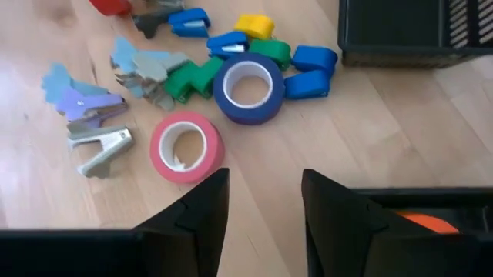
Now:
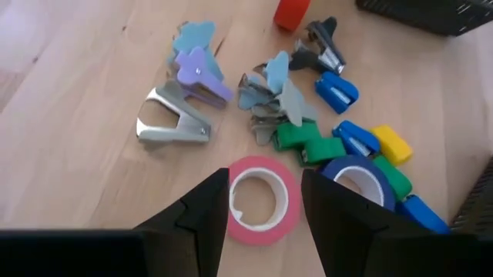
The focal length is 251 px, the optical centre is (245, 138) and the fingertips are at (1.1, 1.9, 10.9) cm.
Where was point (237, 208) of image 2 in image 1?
[184, 162]
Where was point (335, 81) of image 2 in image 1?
[181, 17]
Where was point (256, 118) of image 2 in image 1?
[150, 96]
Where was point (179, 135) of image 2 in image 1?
[109, 151]
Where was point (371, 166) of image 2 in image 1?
[246, 56]
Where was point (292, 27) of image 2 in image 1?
[123, 7]
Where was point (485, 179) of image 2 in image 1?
out of view
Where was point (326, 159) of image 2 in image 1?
[210, 80]
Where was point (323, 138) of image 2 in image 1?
[202, 66]
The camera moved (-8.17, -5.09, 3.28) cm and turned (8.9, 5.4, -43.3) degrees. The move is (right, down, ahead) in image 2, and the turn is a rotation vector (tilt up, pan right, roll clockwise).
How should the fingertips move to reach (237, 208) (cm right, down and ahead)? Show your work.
In image 1: (184, 162)
Lens distortion: small
Without the rotation = (184, 162) rotated by (-8.9, -5.4, 43.3) degrees = (145, 140)
Disparity in x = 145 - 237 = -92 px
Pixels from centre = 145 - 245 = -100 px
Depth = (focal length * move right - pixels from centre * move ahead) / disparity = (251 * (-8.17) - (-100) * 3.28) / (-92) = (-2050.67 - (-328)) / (-92) = -1722.67 / (-92) = 18.7 cm
Right of the camera = (x - centre x) * depth / focal length = (237 - 245) * 18.7 / 251 = -0.6 cm
Down from the camera = (y - centre y) * depth / focal length = (208 - 138) * 18.7 / 251 = 5.2 cm
Offset = (right, down, depth) - fingertips = (-0.6, 5.2, 18.7) - (1.1, 1.9, 10.9) = (-1.7, 3.3, 7.8) cm
Between the fingers? no
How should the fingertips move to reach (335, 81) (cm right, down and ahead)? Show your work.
In image 1: (181, 17)
Lens distortion: small
Without the rotation = (181, 17) rotated by (-8.9, -5.4, 43.3) degrees = (245, 40)
Disparity in x = 245 - 335 = -90 px
Pixels from centre = 245 - 245 = 0 px
Depth = (focal length * move right - pixels from centre * move ahead) / disparity = (251 * (-8.17) - 0 * 3.28) / (-90) = (-2050.67 - 0) / (-90) = -2050.67 / (-90) = 22.8 cm
Right of the camera = (x - centre x) * depth / focal length = (335 - 245) * 22.8 / 251 = 8.2 cm
Down from the camera = (y - centre y) * depth / focal length = (81 - 138) * 22.8 / 251 = -5.2 cm
Offset = (right, down, depth) - fingertips = (8.2, -5.2, 22.8) - (1.1, 1.9, 10.9) = (7.1, -7.1, 11.9) cm
Between the fingers? no
